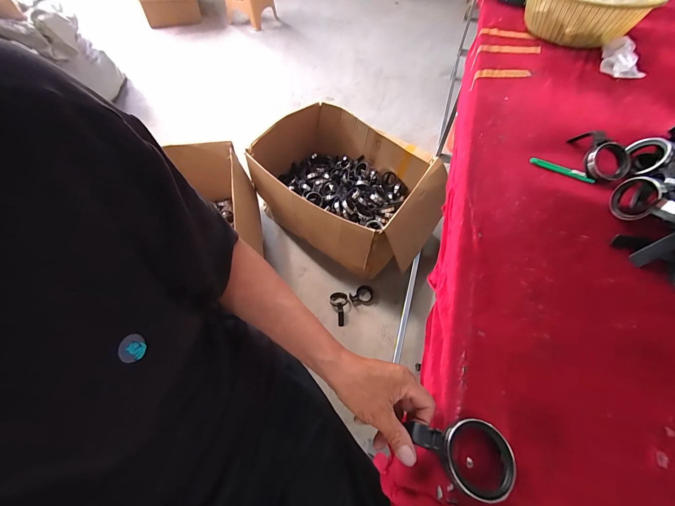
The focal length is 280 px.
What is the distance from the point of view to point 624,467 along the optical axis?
1.063ft

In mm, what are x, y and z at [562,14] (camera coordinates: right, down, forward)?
(614, -650, 772)

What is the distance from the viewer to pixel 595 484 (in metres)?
0.317

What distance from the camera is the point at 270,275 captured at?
395 mm

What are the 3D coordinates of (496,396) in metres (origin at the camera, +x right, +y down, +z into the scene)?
(0.200, 0.181, 0.357)

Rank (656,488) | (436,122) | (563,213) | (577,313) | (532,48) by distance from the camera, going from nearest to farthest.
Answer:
(656,488) < (577,313) < (563,213) < (532,48) < (436,122)

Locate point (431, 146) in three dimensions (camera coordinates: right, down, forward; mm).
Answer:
(593, -668, 1787)

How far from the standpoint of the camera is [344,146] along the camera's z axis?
135.0cm

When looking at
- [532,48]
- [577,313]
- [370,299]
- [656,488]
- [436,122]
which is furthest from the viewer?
[436,122]

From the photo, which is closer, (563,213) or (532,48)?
(563,213)

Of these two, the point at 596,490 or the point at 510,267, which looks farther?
the point at 510,267

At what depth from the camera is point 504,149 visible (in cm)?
59.8

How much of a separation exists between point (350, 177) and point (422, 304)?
612 mm

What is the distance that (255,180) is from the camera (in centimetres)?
118.2

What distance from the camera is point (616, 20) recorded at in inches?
29.09

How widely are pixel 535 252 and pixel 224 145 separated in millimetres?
1095

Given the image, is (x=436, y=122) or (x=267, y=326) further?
(x=436, y=122)

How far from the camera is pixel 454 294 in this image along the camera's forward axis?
0.438 m

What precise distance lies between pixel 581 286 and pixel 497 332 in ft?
0.519

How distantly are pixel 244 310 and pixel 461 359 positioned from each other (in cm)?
30.3

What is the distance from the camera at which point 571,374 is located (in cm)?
37.5

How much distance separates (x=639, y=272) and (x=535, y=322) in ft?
0.664

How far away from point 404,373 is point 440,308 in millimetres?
155
